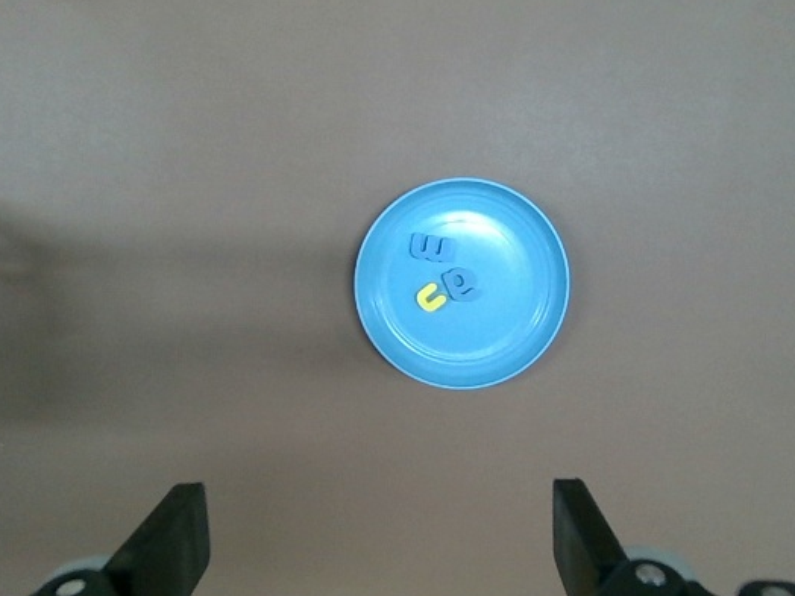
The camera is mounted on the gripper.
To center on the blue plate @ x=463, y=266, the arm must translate right.
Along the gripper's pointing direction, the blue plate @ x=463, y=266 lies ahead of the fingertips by 397 millimetres.
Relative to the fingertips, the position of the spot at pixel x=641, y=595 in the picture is lower.
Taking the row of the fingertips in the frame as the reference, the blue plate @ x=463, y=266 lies above it.
